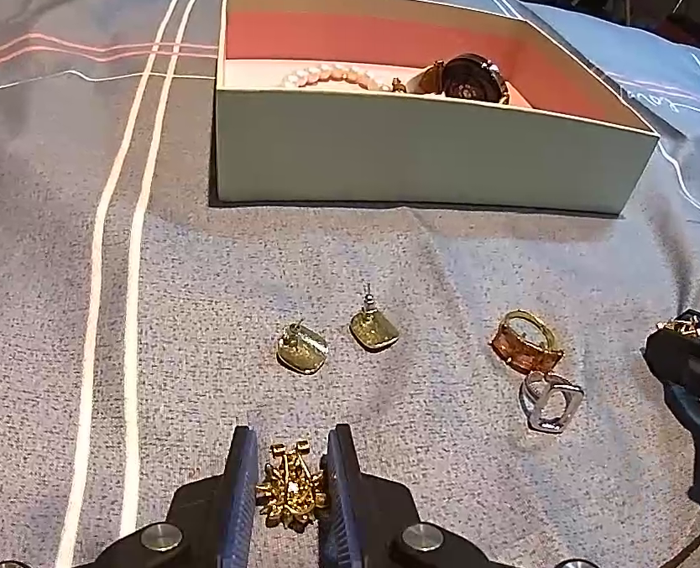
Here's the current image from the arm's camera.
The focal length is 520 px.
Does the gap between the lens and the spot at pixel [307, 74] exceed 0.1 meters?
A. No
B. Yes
B.
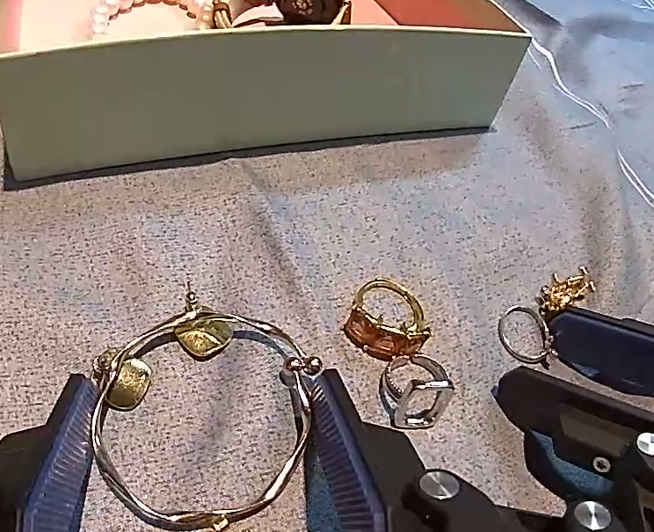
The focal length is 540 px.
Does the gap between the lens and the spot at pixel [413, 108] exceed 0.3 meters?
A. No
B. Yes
A.
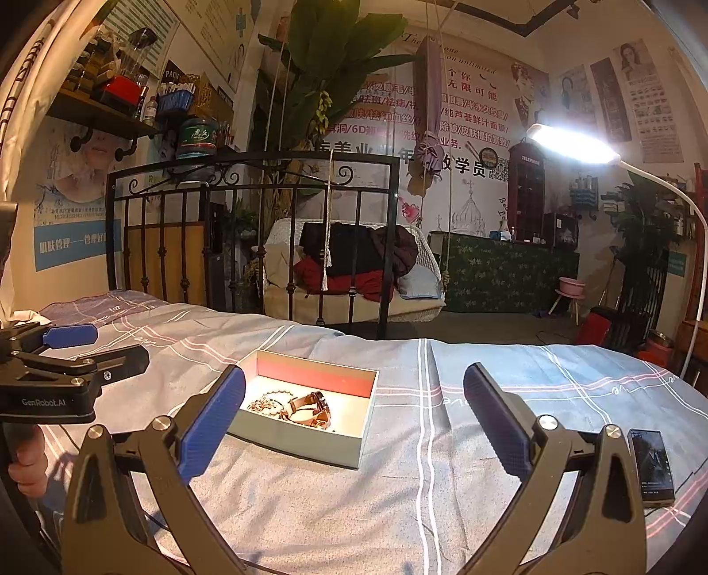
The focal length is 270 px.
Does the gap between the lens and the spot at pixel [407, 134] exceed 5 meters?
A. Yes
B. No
B.
